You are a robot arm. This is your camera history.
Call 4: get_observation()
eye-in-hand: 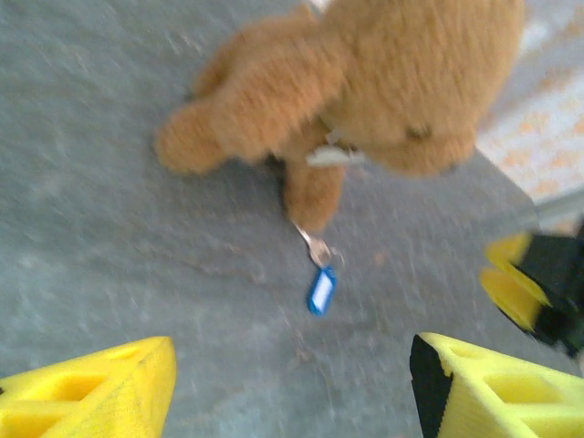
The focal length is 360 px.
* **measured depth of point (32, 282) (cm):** 19.2
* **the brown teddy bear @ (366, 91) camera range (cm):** 17.4
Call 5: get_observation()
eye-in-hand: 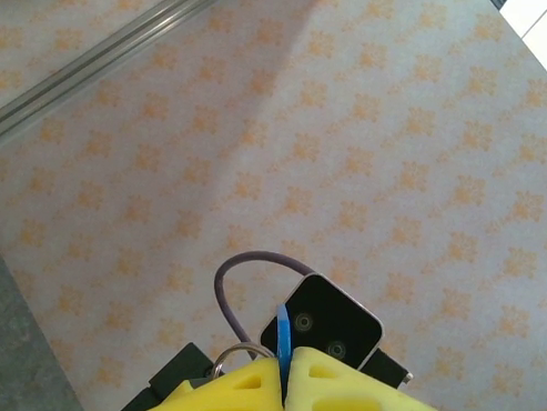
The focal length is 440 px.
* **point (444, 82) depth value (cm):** 74.4
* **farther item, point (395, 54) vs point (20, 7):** point (395, 54)
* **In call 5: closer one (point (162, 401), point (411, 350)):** point (162, 401)
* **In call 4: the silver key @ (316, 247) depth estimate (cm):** 33.3
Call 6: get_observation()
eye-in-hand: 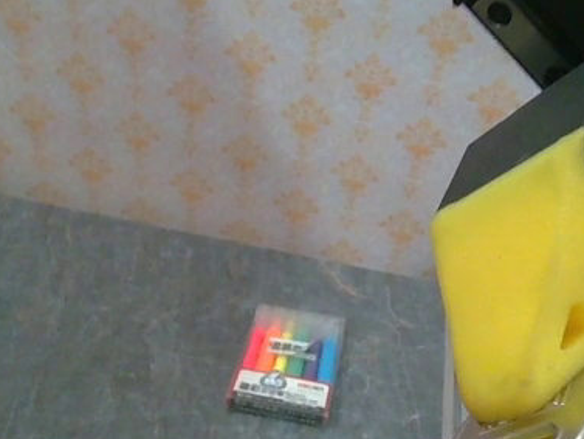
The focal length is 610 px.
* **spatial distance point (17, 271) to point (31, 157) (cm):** 22.5
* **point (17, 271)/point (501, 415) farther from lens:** point (17, 271)
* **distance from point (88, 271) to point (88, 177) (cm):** 19.7
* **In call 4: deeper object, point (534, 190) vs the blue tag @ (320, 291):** point (534, 190)
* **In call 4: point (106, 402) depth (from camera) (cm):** 6.4
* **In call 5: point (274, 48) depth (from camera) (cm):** 78.7
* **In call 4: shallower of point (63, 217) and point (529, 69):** point (63, 217)
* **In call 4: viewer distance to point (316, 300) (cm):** 30.8
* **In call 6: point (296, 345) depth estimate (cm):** 61.2
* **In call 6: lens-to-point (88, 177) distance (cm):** 86.7
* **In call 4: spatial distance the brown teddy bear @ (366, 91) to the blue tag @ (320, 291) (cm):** 18.9
